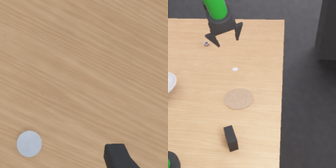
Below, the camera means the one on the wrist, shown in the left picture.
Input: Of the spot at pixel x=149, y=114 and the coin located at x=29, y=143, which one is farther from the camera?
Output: The spot at pixel x=149, y=114 is further away.
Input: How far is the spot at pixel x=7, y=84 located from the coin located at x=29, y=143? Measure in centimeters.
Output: I get 5.9 centimeters.
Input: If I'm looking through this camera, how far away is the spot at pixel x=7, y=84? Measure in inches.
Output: Depth: 9.5 inches.
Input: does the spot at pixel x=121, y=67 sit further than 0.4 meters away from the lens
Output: no
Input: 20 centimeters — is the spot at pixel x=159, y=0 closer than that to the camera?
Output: no
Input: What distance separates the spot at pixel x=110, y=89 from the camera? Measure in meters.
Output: I'd estimate 0.279 meters.
